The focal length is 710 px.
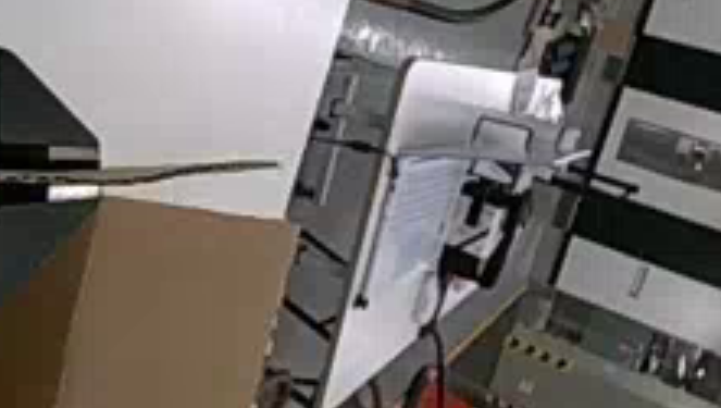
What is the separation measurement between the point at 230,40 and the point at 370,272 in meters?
0.71

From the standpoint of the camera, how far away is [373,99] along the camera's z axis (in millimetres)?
2349

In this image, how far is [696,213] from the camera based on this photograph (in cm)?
875.1

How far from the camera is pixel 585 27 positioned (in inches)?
199.91

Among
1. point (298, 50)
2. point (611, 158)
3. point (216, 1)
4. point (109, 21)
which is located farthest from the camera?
point (611, 158)

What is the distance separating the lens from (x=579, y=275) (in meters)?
9.45

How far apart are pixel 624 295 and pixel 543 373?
7.112 feet

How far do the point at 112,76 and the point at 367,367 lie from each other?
994 mm

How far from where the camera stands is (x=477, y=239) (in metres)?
1.39

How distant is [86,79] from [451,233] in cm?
112.4

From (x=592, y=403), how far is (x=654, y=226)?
2.63 meters

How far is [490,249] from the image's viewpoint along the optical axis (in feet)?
4.59

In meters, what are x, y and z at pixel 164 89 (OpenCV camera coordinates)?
(-0.111, -0.065, 0.401)

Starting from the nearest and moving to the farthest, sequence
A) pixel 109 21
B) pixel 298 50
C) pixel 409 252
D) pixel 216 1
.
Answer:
1. pixel 109 21
2. pixel 216 1
3. pixel 298 50
4. pixel 409 252

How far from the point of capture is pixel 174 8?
0.38 metres

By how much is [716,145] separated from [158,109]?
9358mm

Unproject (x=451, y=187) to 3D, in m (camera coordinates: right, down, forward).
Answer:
(0.173, -0.032, 1.333)

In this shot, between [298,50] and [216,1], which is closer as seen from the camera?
[216,1]

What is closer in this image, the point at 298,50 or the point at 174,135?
the point at 174,135

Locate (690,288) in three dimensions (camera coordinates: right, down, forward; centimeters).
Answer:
(420.3, 108.0, 890.5)

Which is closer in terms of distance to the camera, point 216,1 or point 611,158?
point 216,1

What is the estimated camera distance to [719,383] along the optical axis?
8786mm

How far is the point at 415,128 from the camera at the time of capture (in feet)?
3.62
